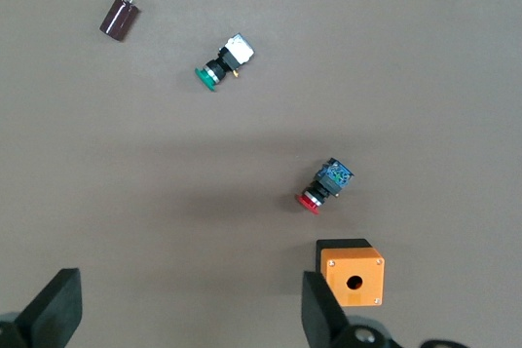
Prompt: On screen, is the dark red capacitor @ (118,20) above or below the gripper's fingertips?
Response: Above

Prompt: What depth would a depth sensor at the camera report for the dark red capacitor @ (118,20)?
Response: About 49.1cm

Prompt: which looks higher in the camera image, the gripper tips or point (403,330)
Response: The gripper tips

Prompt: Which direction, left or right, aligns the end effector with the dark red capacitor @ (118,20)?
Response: Left

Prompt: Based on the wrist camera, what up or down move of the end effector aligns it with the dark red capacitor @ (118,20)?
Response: 17.8cm up

